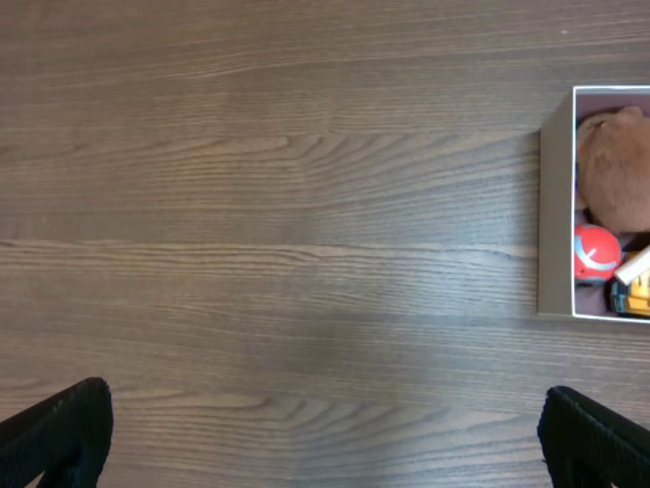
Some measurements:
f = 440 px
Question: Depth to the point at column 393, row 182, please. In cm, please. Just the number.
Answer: 46.9

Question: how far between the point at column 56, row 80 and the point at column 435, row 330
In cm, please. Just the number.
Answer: 55.6

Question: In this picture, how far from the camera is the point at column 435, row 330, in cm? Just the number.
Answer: 44.1

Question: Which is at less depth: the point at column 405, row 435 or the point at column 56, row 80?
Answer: point at column 405, row 435

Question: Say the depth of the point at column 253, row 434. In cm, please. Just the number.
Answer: 45.7

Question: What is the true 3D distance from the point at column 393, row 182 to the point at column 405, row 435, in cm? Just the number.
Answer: 25.8

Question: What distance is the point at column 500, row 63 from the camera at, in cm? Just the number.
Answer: 46.6

